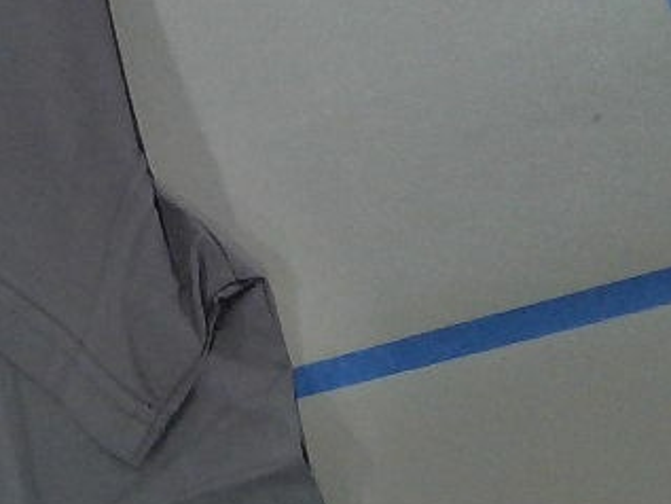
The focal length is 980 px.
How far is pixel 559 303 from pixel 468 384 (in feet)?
0.118

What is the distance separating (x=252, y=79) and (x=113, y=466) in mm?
139

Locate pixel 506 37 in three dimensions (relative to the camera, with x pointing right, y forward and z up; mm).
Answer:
(52, 305, 66)

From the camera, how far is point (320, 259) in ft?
1.038

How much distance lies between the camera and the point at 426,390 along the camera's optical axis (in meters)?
0.309

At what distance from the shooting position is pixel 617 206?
298mm

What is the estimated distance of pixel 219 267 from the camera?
0.319 m

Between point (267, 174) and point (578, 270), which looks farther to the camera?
point (267, 174)

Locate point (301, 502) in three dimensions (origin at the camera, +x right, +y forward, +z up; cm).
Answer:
(-1.1, 31.6, -7.9)

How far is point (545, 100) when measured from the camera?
0.302 meters

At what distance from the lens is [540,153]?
0.302 meters

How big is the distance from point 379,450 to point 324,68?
0.399 feet

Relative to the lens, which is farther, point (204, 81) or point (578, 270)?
point (204, 81)

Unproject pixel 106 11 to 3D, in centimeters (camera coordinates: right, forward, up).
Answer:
(-8.0, 33.3, 8.4)

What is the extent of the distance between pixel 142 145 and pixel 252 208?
0.046 meters

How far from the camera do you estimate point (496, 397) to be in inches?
11.99

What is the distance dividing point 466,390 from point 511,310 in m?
0.028

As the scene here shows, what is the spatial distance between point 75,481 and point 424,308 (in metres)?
0.133

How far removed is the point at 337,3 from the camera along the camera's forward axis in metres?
0.316

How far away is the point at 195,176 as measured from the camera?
327 mm

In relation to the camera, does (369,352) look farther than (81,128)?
No
